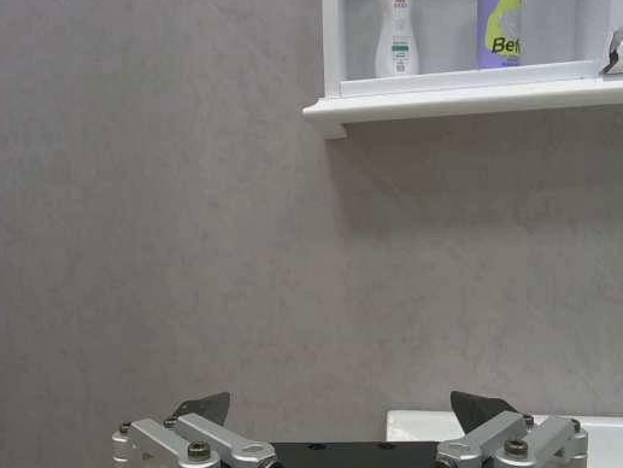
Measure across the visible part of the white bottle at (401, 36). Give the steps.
True span ≈ 3.7 cm
Edges: (380, 36), (413, 36)
Span in pixels = 413 - 380 = 33 px
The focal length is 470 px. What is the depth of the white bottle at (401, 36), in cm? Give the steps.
Depth = focal length · true span / span in pixels = 470 · 3.7 / 33 = 52.7 cm
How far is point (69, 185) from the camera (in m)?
0.691
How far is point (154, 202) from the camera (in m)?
0.670
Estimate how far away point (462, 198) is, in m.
0.591
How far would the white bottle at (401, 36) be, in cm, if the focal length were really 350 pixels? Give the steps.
Depth = focal length · true span / span in pixels = 350 · 3.7 / 33 = 39.2 cm
